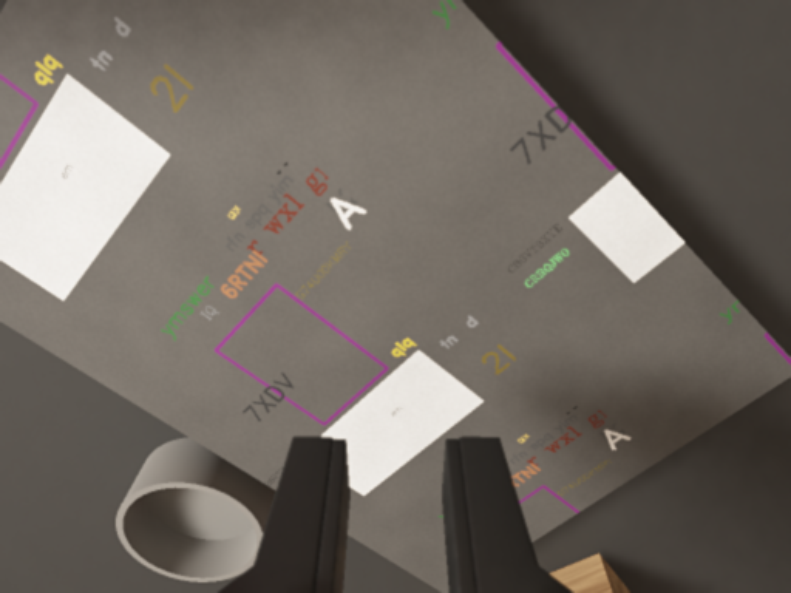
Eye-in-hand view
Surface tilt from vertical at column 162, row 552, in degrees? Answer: 0 degrees.
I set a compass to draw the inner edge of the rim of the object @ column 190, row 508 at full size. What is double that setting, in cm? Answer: 4.0 centimetres.
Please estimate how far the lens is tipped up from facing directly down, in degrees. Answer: 29 degrees.
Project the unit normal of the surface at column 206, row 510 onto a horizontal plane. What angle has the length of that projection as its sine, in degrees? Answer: 0 degrees.
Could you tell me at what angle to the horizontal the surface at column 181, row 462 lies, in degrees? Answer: 89 degrees.
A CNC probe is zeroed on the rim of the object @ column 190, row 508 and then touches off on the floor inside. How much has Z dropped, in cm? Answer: 1.4 centimetres.
